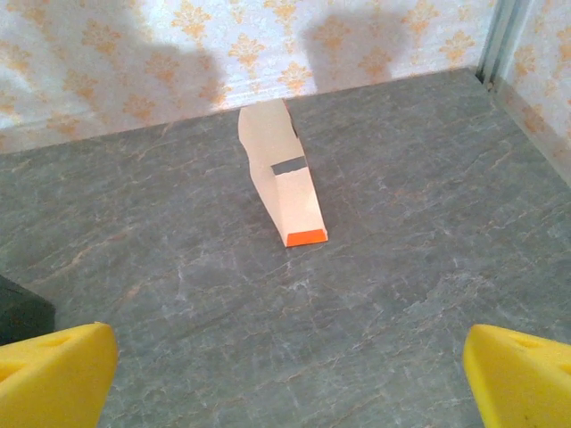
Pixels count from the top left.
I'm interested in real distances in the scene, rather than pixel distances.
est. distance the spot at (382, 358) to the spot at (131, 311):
28.8 centimetres
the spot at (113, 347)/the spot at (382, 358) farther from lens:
the spot at (382, 358)
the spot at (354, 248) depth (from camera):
42.3 centimetres
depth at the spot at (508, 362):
7.6 centimetres
